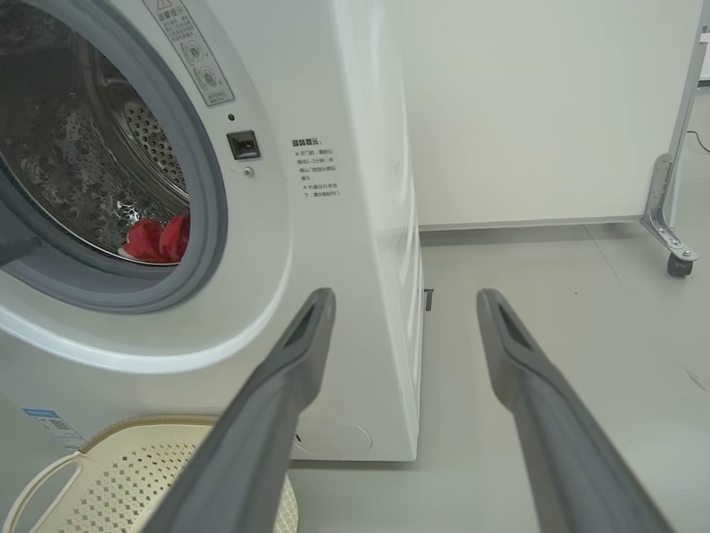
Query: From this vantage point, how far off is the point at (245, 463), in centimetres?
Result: Roughly 6.0 centimetres
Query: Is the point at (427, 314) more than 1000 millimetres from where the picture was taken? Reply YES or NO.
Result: NO
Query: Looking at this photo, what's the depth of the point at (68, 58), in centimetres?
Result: Roughly 62.8 centimetres
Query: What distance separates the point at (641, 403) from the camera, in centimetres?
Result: Roughly 49.1 centimetres
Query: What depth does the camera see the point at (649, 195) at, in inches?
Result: Roughly 30.6 inches
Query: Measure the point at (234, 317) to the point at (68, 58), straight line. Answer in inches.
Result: Roughly 22.0 inches
